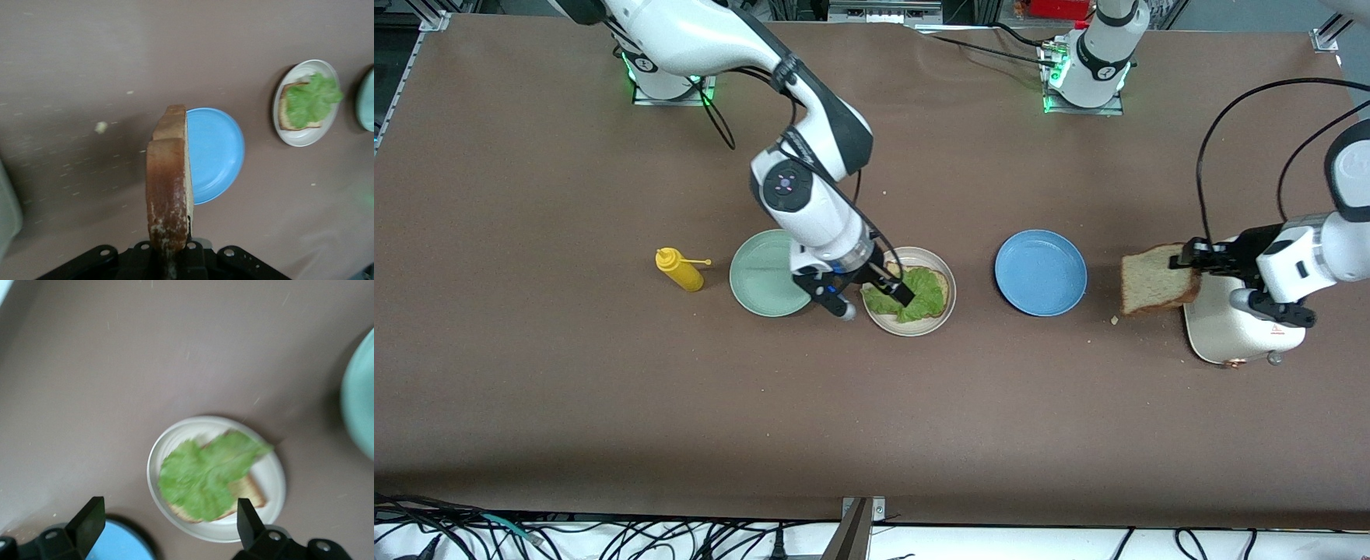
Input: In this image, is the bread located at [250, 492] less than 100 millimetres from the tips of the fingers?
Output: no
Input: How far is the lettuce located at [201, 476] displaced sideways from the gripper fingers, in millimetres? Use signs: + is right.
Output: +31
